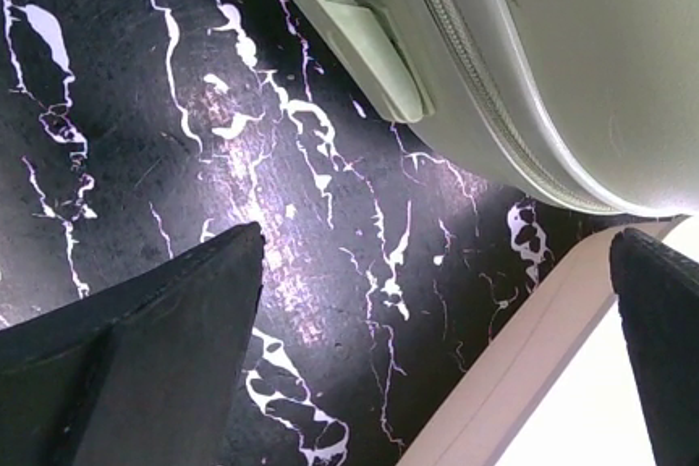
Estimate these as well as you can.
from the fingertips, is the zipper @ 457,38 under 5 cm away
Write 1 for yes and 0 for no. 0
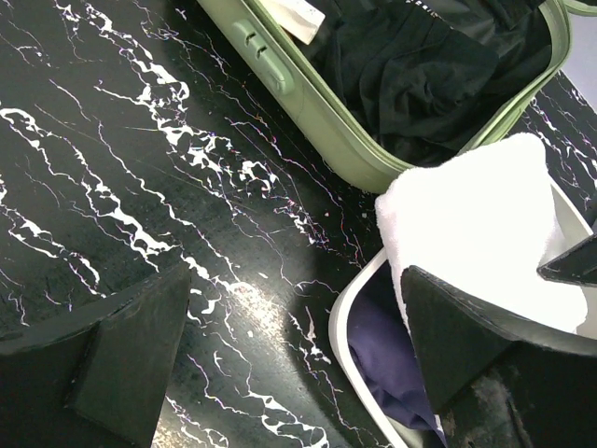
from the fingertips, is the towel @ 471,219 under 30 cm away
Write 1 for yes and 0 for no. 1
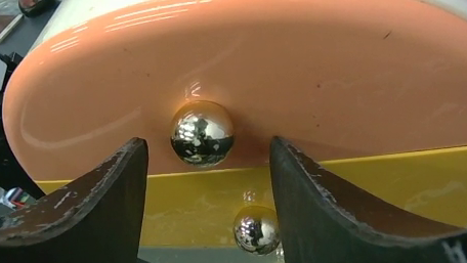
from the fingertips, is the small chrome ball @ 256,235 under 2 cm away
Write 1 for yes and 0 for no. 0
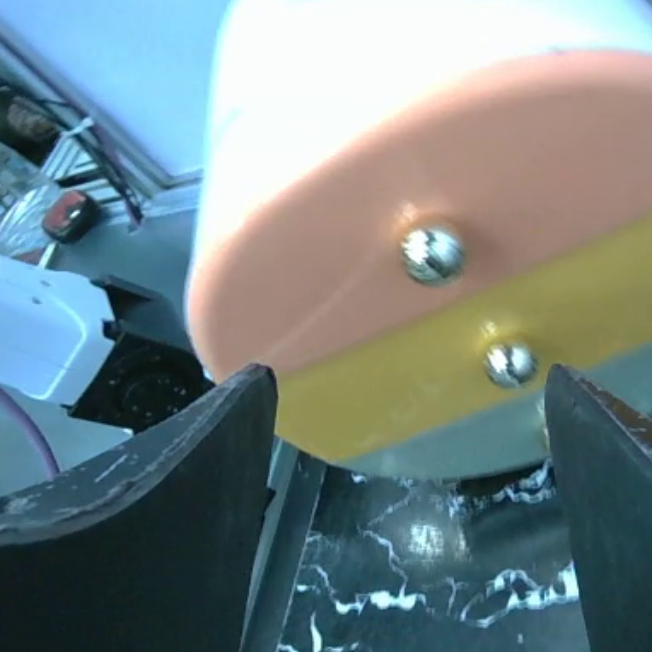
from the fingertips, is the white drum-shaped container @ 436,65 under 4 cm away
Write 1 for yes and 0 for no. 0
